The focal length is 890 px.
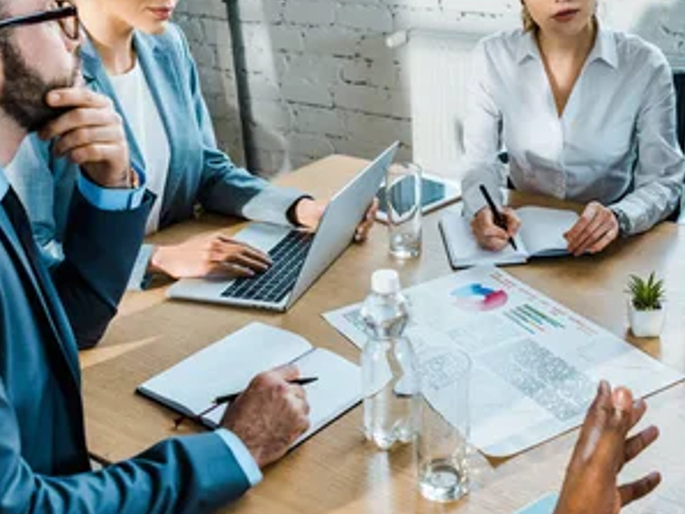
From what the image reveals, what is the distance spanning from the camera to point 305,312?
1.52 meters

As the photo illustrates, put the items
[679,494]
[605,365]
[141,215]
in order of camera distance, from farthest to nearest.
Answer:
[141,215] → [605,365] → [679,494]

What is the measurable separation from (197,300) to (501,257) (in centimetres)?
55

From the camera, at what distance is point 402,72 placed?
3.33 m

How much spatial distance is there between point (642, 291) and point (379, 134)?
2261 millimetres

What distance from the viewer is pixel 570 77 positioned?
2167mm

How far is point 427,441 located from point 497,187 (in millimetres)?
1040

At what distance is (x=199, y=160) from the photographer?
206 cm

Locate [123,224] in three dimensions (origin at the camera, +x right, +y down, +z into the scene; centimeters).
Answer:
(-34, -5, 147)

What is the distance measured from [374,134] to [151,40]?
152 centimetres

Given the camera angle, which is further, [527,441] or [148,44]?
[148,44]

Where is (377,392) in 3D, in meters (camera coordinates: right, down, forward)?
(0.05, 0.18, 1.19)

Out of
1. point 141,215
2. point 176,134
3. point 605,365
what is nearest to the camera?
point 605,365

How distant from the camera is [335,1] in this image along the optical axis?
335cm

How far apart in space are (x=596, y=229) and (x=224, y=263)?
0.69 m

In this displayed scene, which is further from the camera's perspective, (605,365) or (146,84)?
(146,84)

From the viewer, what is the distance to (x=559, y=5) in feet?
6.68

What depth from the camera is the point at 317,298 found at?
1.57 m

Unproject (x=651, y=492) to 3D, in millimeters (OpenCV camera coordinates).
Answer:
(359, 274, 1005)

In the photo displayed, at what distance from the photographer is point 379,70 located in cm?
337

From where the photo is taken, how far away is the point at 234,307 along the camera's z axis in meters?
1.56

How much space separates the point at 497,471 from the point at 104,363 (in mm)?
660

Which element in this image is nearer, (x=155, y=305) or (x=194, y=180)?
(x=155, y=305)
